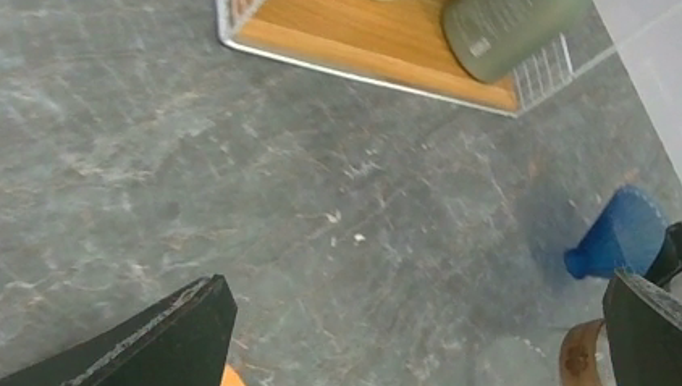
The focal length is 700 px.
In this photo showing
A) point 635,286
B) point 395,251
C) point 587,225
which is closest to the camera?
point 635,286

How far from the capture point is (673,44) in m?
0.84

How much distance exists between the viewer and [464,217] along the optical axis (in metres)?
0.58

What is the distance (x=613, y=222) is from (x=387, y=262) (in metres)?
0.20

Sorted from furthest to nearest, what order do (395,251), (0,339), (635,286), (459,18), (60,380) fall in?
(459,18) → (395,251) → (0,339) → (635,286) → (60,380)

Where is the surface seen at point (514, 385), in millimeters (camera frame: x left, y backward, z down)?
(-137, -537, 152)

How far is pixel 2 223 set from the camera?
0.39 m

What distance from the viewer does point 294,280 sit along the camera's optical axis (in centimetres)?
46.9

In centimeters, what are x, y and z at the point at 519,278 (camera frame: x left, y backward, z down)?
(-15.4, -58.8, 7.4)

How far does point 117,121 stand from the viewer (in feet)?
1.46

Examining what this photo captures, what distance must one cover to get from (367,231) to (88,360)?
1.385 feet

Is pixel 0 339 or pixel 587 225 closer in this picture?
pixel 0 339

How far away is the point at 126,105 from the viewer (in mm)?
454

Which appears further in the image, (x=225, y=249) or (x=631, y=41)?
(x=631, y=41)

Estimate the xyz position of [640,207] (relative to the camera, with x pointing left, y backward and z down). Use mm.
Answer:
(-262, -583, 13)

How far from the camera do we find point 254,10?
1.562 feet

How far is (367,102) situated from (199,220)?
187 mm

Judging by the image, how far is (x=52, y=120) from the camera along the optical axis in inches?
16.72

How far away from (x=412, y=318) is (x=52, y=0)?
0.32 metres

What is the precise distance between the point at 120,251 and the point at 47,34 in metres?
0.14

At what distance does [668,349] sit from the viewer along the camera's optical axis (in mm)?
105

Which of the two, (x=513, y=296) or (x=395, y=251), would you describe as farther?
(x=513, y=296)

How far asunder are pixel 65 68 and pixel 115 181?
76 mm
